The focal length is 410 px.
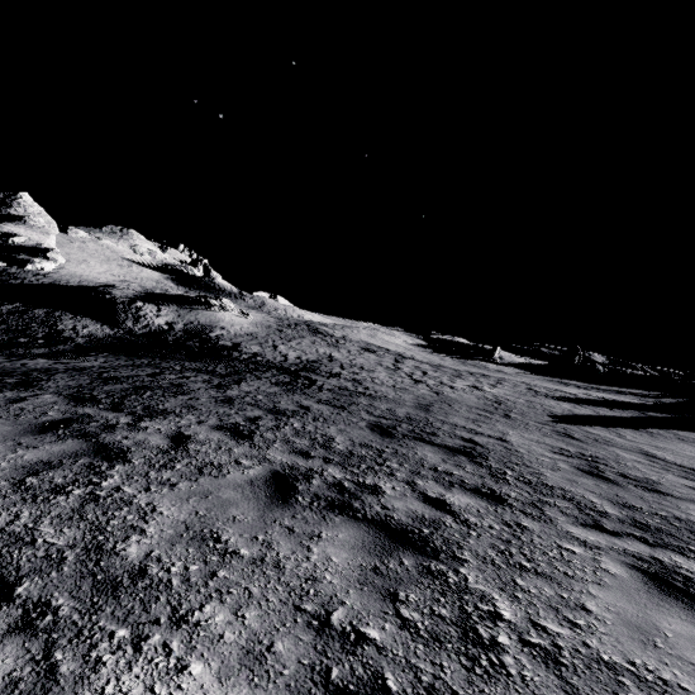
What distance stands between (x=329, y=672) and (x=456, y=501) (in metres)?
3.25

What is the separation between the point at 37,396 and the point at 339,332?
4187 centimetres

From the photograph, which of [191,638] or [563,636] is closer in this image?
[191,638]

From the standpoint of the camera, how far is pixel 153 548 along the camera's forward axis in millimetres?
3278

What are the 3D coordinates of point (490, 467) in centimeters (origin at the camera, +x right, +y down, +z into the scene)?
(247, 209, 687)

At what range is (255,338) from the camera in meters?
33.3

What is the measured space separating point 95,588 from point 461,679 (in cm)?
242

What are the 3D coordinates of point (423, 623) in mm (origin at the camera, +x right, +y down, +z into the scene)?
(517, 1882, 2680)

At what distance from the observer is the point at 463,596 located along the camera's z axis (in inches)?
119

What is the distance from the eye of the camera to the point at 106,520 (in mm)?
3646

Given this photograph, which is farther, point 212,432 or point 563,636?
point 212,432

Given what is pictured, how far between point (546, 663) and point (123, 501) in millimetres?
3851

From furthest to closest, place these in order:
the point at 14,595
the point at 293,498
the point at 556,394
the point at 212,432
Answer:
the point at 556,394
the point at 212,432
the point at 293,498
the point at 14,595

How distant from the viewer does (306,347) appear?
106ft

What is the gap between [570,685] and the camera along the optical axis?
88.9 inches

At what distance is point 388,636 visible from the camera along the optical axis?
8.30ft

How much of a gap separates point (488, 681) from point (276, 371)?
649 inches

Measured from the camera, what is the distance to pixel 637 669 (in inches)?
95.8

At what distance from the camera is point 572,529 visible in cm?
466

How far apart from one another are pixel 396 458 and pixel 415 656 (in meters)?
4.37

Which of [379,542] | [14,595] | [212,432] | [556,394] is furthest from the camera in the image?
[556,394]

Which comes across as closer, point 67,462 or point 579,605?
point 579,605

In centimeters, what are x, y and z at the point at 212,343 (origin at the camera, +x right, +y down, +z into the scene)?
(-943, -18, 2850)
